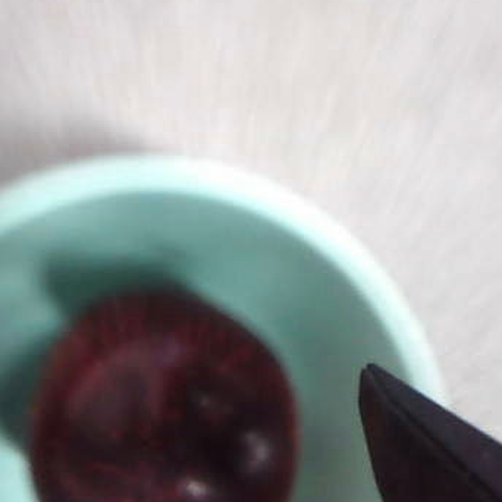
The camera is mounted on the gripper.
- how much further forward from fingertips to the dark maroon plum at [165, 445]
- 0.2 inches
